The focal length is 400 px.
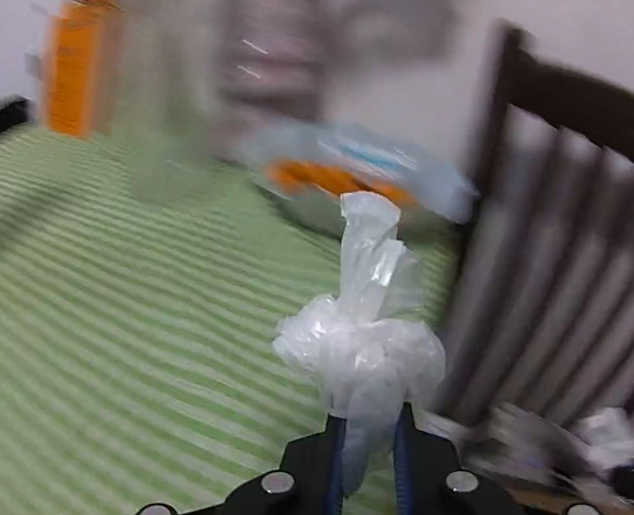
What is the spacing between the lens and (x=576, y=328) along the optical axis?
16.70 inches

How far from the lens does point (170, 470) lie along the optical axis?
16.9 centimetres

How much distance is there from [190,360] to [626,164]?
0.461m

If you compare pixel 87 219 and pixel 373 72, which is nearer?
pixel 87 219

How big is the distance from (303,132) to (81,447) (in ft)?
1.270

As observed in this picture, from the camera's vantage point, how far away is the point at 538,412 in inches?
19.49

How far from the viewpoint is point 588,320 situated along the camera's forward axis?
1.370ft

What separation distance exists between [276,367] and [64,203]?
0.316 m

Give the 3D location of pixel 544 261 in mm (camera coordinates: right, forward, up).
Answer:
(261, 411, 1)

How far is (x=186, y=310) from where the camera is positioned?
26.6 centimetres

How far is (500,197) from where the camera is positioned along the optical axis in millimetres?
405

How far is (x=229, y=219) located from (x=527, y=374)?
16.95 inches

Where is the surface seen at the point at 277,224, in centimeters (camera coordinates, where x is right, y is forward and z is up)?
(-3.7, 36.9, 3.1)

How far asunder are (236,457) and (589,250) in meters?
0.426

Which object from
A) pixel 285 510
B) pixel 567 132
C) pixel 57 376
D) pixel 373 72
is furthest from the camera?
pixel 373 72

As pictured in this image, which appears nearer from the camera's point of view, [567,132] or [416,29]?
[567,132]

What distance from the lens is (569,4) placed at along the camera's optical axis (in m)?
0.362

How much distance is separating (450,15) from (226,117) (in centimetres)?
31.0

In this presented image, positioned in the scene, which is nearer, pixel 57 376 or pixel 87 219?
pixel 57 376

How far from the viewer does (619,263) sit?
0.377 meters

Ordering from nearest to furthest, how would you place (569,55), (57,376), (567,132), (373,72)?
(57,376), (567,132), (569,55), (373,72)

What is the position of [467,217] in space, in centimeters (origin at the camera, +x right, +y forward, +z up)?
(16.1, 41.1, 4.6)

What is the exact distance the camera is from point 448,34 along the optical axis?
447 mm
